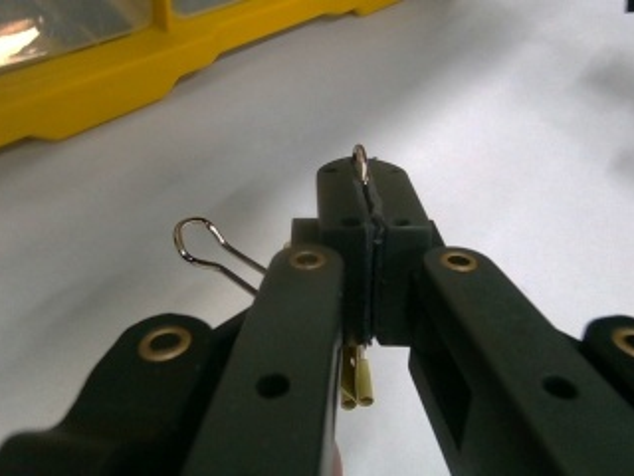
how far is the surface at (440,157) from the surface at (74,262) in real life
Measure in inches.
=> Roughly 6.6 in
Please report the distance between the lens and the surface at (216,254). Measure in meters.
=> Roughly 0.159 m
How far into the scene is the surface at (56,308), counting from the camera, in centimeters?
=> Roughly 13.7 cm
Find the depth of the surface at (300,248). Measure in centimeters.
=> Roughly 8.7 cm
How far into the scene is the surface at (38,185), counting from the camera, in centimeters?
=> Roughly 15.9 cm
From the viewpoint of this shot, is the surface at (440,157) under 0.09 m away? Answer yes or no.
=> No
